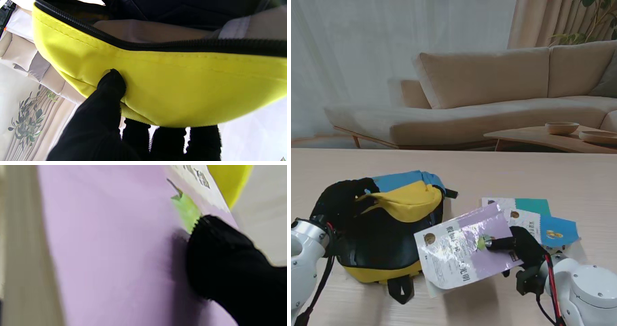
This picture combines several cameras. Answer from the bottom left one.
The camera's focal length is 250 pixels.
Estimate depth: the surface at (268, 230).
68.1 cm.
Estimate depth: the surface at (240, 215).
76.8 cm.
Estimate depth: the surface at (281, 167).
78.9 cm.
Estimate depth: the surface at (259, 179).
81.7 cm.
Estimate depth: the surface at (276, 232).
65.9 cm.
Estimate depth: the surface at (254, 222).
72.4 cm.
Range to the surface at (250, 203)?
The depth is 77.9 cm.
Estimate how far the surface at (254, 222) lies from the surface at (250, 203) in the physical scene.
About 8.4 cm.
